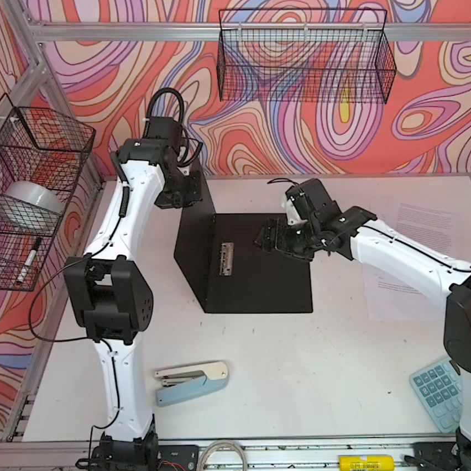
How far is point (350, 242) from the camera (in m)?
0.644
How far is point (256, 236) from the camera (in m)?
0.855
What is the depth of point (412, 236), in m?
1.103
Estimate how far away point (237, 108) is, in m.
1.103
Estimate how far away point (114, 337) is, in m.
0.580
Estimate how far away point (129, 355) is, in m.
0.584
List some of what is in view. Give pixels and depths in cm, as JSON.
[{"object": "white tape roll", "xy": [38, 207], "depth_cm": 71.3}]
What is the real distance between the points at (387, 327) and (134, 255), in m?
0.613
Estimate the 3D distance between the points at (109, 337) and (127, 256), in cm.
12.9
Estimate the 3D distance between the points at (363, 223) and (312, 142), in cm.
59.2
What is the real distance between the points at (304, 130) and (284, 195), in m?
0.455
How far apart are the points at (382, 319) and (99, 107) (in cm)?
90.1
